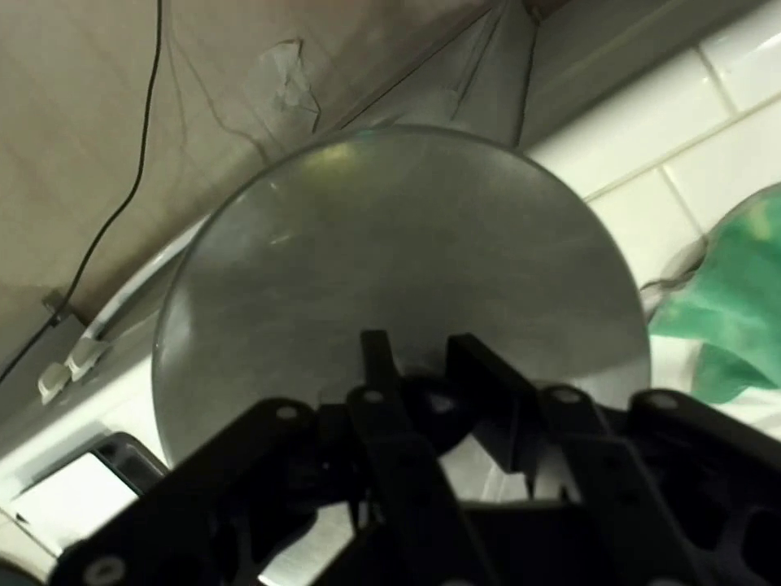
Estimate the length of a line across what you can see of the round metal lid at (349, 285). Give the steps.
Real size ≈ 13.0 cm
Edge pixels: (163, 309), (618, 252)
Apparent size = √((618 − 163)² + (309 − 252)²) = 459 px
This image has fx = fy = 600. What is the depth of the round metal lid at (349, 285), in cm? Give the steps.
Depth = focal length × real size / apparent size = 600 × 13.0 / 459 = 17.0 cm
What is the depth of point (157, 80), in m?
1.498
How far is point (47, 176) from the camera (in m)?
1.784
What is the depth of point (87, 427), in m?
0.632
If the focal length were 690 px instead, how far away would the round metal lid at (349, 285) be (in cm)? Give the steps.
Depth = focal length × real size / apparent size = 690 × 13.0 / 459 = 19.5 cm
